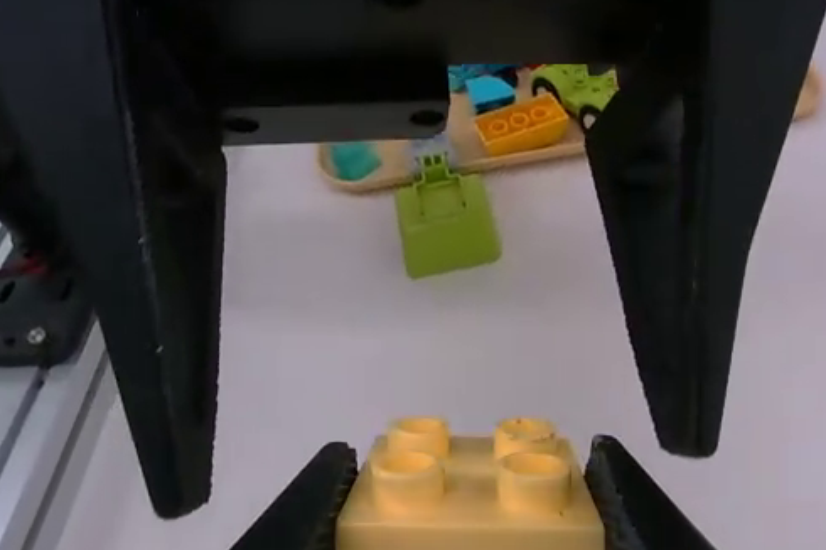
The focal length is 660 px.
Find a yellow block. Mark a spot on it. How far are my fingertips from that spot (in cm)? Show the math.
Where the fingertips would meet: pixel (468, 476), depth ≈ 9.5 cm
Yellow block: pixel (464, 539), depth ≈ 7.3 cm
Ahead = object depth - fingertip depth = 7.3 - 9.5 = -2.2 cm
Right of the fingertips ≈ -0.1 cm
Down from the fingertips ≈ -0.1 cm
Straight-line distance = √(ahead² + right² + down²) = √((-2.2)² + (-0.1)² + (-0.1)²) = 2.2 cm
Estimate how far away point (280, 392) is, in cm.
38.6
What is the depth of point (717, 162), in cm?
9.8
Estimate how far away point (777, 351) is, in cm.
36.7
